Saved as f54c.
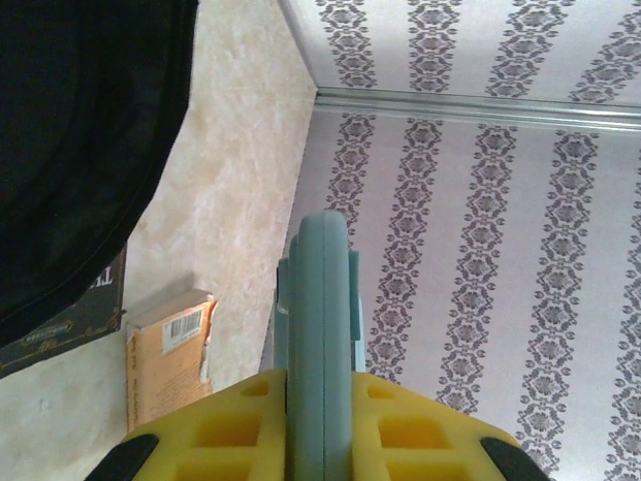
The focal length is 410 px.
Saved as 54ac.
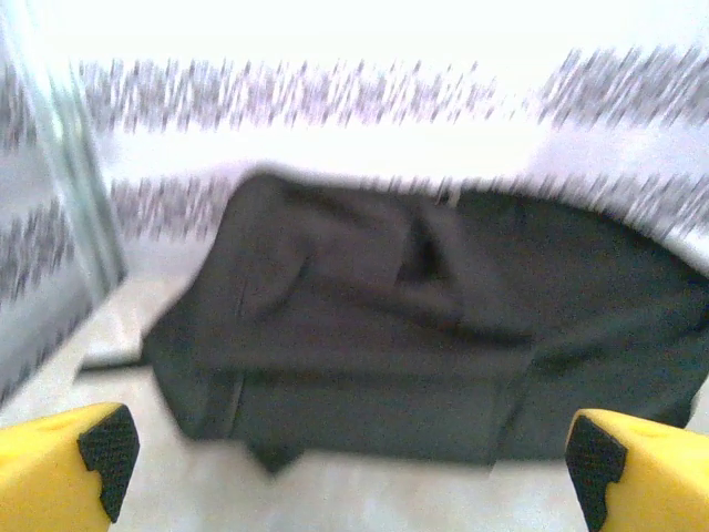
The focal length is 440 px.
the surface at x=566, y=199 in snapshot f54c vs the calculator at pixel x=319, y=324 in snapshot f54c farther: the surface at x=566, y=199 in snapshot f54c
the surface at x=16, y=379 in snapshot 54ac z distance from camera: 403 mm
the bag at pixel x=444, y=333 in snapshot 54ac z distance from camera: 259 mm
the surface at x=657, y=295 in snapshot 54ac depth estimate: 313 mm
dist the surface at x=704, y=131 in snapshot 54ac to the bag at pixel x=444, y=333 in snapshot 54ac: 443 mm
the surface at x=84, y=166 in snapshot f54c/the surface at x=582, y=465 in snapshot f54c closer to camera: the surface at x=84, y=166 in snapshot f54c
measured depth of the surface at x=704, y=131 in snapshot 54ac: 476 mm
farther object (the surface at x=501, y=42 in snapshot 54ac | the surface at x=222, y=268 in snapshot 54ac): the surface at x=501, y=42 in snapshot 54ac
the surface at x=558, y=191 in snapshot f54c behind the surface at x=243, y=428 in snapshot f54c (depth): 650 mm
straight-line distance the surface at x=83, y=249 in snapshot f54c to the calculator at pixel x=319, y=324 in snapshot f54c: 147 mm
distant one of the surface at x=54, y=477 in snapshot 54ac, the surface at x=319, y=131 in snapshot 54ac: the surface at x=319, y=131 in snapshot 54ac
